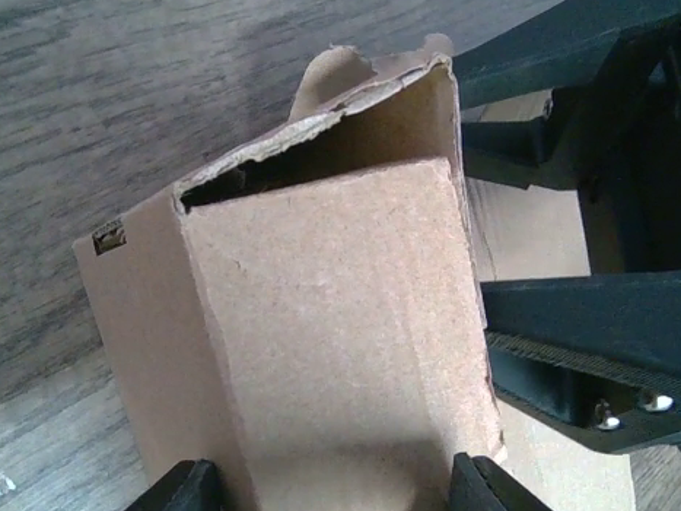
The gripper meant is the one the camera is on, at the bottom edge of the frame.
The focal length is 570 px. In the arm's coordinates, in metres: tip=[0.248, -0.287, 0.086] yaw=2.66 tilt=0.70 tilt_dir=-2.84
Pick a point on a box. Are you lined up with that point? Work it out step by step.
Box: at (285, 300)
Going straight down, the gripper lands at: (334, 492)
Offset right in the picture ≈ -0.014 m
Offset up in the picture ≈ 0.032 m
Picture right, in the arm's axes = (cos(yaw), sin(yaw)) = (cos(2.66), sin(2.66)) = (-0.886, 0.463)
Picture up, in the arm's axes = (-sin(yaw), cos(yaw)) = (-0.463, -0.886)
Move = offset right × picture right + offset up × picture up = -0.014 × (-0.886, 0.463) + 0.032 × (-0.463, -0.886) = (-0.002, -0.035) m
Goal = tip + move = (0.248, -0.287) + (-0.002, -0.035) = (0.246, -0.322) m
Distance to move = √((-0.002)² + (-0.035)²) = 0.035 m
Lined up (within 0.02 m)? 0.035 ≥ 0.02, so no
